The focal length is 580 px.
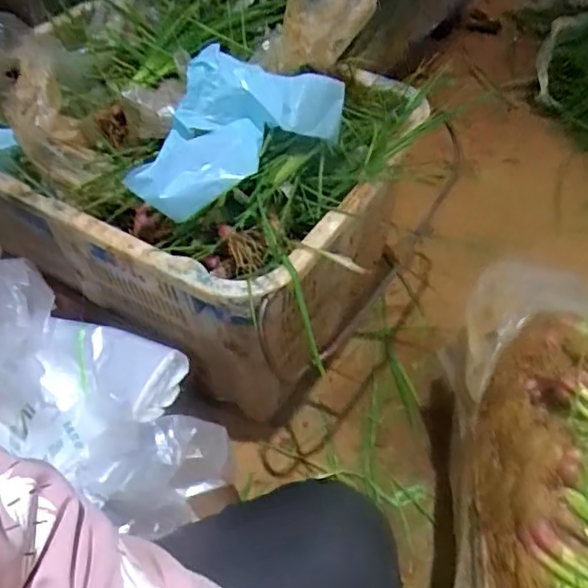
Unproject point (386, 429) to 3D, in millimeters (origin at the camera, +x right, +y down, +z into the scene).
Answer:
(141, 207, 887)

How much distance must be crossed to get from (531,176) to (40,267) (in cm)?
109.1

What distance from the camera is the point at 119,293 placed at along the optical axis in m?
0.811

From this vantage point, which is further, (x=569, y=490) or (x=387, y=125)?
(x=387, y=125)

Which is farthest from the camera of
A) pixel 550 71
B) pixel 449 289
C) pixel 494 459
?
pixel 550 71

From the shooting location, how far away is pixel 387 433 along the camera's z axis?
0.885 metres

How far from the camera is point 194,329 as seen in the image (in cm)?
75.7

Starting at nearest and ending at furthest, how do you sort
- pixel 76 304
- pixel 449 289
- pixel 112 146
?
pixel 112 146, pixel 76 304, pixel 449 289

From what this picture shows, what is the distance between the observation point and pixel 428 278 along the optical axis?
1.103 meters

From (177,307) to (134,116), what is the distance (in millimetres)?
239

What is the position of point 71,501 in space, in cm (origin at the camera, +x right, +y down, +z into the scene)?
(-11.9, 11.1, 31.2)

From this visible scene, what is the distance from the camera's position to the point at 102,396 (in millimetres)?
739

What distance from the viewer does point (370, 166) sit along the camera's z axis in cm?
71.0

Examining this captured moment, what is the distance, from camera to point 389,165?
0.712 metres

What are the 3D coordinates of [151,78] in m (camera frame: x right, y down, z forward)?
(-0.205, -0.309, 0.829)

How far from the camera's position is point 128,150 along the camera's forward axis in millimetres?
743

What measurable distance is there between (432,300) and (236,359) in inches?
19.46

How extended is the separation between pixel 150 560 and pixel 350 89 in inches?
26.79

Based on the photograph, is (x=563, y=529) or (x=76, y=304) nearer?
(x=563, y=529)

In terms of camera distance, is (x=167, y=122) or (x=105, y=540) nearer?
(x=105, y=540)

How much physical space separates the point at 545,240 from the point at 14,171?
93.0cm

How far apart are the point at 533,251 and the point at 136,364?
30.67 inches

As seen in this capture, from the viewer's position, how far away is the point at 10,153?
31.24 inches
